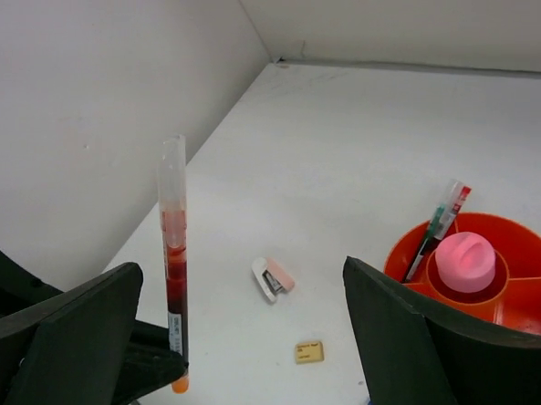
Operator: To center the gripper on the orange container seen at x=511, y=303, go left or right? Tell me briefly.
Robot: Right, that's it.
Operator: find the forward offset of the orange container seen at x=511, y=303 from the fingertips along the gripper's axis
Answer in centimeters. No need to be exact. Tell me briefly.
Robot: 7 centimeters along the approach axis.
